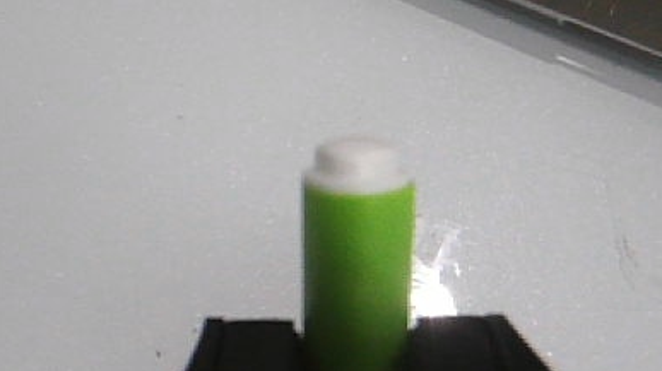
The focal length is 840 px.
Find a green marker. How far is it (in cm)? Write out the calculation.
Pixel: (360, 199)
Edges: (310, 361), (399, 361)
Size in the image = 399 - 310 = 89 px
Real size ~ 1.1 cm
Distance from the camera = focal length * real size / size in the image = 840 * 1.1 / 89 = 10.4 cm
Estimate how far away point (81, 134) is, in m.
0.323
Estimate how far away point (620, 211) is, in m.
0.299
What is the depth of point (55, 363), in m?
0.264
